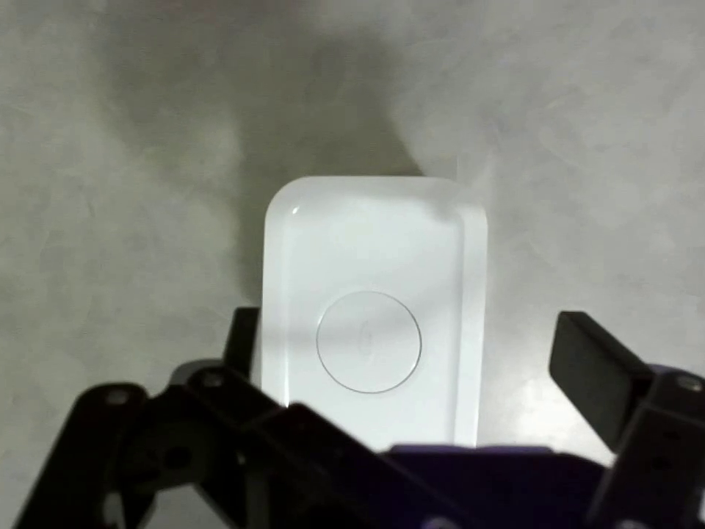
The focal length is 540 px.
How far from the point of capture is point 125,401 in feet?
0.335

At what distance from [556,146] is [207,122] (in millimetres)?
268

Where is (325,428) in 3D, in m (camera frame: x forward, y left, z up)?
(0.092, 0.005, -0.028)

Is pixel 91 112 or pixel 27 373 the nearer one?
pixel 91 112

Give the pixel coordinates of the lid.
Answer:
[375,243]

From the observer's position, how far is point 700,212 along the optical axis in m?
0.394

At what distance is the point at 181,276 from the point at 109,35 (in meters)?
0.209

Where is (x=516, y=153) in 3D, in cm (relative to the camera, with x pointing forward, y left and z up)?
(40.5, -11.9, 8.1)

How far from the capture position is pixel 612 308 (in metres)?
0.407

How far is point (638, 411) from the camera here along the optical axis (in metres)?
0.102

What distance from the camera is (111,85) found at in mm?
440

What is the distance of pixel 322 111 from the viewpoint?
1.376 feet

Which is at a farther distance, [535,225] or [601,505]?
[535,225]

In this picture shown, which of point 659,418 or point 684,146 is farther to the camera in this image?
point 684,146

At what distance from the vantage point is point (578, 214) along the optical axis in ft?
1.324

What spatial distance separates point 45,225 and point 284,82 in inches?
9.74

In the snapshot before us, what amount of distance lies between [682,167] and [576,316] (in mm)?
302

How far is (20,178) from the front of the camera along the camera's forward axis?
18.07 inches
